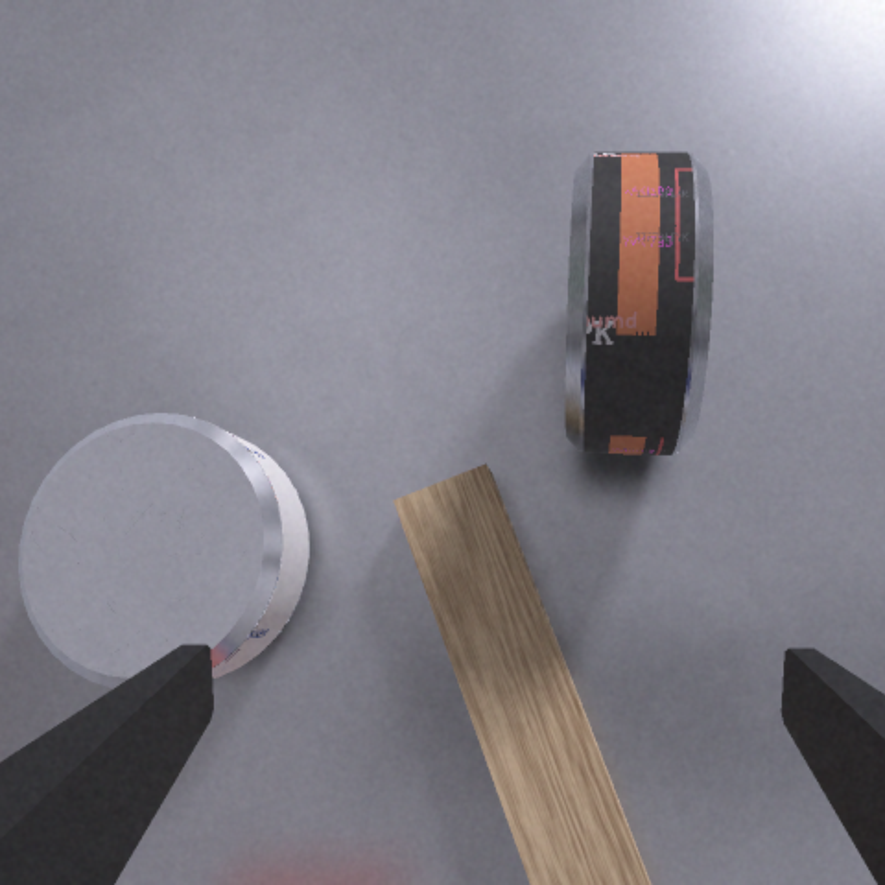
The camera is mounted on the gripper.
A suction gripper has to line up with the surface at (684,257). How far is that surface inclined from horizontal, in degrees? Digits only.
4

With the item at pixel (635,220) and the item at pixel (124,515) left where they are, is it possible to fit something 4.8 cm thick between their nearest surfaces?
yes

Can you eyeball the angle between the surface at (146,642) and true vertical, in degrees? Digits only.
90

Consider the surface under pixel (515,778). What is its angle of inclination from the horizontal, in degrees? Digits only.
0

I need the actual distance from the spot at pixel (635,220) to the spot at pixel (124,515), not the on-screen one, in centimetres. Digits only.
17.4

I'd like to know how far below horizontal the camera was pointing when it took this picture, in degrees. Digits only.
76

